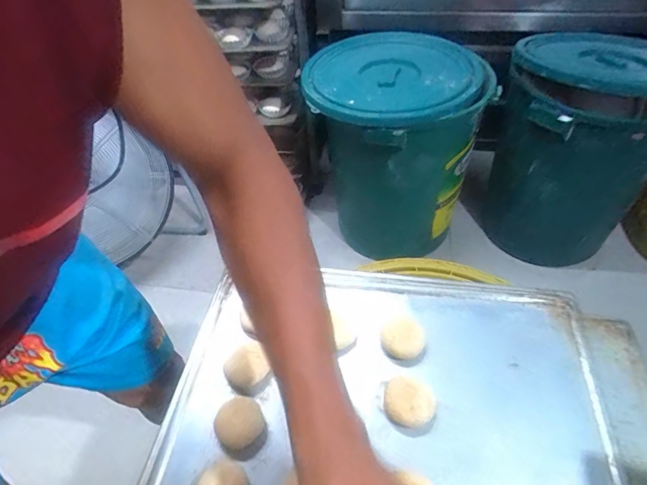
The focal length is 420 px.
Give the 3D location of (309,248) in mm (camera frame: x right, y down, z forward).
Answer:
(-11, 5, 332)

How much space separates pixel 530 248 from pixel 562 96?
1.659 ft

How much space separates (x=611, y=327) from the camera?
20.15 inches

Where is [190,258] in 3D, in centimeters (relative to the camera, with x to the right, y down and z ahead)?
(-42.5, 5.0, 135.4)

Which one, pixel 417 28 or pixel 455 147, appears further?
pixel 417 28

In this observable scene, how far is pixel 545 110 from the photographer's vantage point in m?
1.023

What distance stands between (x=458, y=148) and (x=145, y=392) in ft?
2.742

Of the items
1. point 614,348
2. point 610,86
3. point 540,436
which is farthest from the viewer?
point 610,86

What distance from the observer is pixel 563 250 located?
1.254 m

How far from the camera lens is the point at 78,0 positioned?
7.61 inches

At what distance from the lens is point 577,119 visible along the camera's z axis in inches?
35.94

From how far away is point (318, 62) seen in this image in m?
1.076

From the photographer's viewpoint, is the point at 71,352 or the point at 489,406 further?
the point at 71,352

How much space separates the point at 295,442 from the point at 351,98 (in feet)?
2.700

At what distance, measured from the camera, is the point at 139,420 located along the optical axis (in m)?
0.987

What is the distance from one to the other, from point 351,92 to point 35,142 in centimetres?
84.3

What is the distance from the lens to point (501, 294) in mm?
538

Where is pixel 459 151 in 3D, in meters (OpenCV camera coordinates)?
(0.328, -0.220, 1.023)

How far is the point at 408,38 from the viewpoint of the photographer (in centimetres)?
112.2

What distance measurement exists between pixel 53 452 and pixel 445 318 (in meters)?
0.954

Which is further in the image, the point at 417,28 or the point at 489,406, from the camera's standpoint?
the point at 417,28

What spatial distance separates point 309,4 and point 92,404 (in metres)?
1.121

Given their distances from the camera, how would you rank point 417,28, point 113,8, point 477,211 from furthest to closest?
point 477,211
point 417,28
point 113,8
